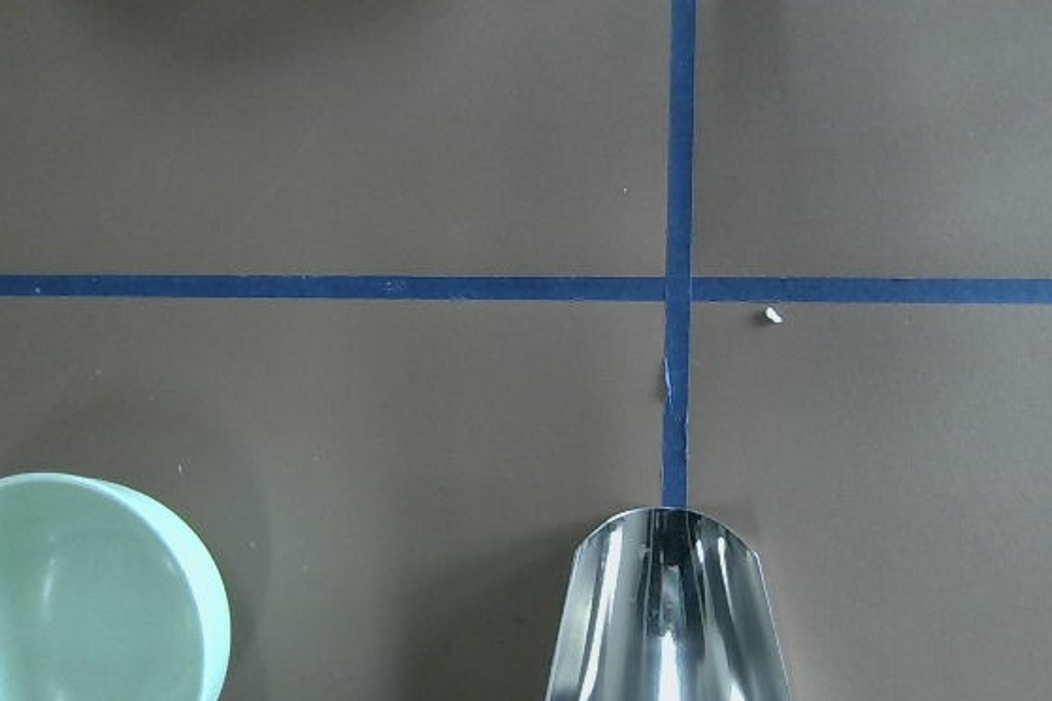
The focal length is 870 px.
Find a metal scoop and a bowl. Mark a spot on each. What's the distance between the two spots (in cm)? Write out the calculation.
Metal scoop: pixel (668, 698), depth ≈ 32.8 cm
Bowl: pixel (98, 607), depth ≈ 37.6 cm
Offset in the image plane ≈ 24.1 cm
Depth offset = 37.6 - 32.8 = 4.8 cm
Distance = sqrt(offset in the image plane^2 + depth offset^2) = sqrt(24.1^2 + 4.8^2) = 24.6 cm
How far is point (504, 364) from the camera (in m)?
0.367
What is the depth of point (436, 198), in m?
0.373
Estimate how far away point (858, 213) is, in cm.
35.1
